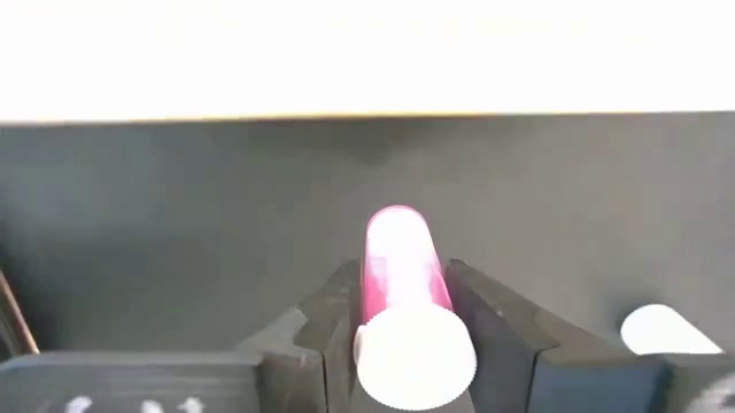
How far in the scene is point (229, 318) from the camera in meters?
0.237

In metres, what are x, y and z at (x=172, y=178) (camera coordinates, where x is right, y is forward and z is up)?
(-0.108, 0.202, 0.017)

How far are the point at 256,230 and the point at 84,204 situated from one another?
9.7cm

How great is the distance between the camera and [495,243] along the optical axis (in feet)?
0.714

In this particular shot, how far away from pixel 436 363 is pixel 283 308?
173mm

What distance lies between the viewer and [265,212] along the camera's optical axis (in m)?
0.210

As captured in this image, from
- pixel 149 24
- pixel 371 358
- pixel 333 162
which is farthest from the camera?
pixel 333 162

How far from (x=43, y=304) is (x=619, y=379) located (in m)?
0.306

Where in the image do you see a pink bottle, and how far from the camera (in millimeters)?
[400,270], 97 millimeters

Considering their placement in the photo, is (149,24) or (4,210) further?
(4,210)

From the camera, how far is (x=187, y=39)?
5.21 inches

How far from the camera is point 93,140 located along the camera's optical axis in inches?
7.64

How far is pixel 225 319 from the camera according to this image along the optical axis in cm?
23.7

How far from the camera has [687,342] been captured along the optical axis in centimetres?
21.0

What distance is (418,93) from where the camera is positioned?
14.0 cm

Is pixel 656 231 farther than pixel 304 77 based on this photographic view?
Yes

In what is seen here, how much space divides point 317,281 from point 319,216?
0.044 m

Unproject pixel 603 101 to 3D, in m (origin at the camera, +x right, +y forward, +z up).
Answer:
(0.089, 0.141, 0.042)
